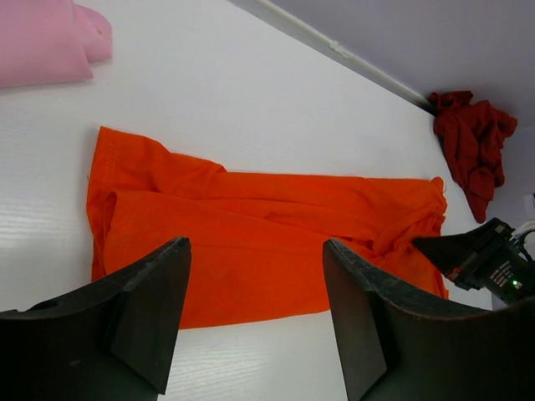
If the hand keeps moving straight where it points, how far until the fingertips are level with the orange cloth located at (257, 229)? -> Estimated 13.1 cm.
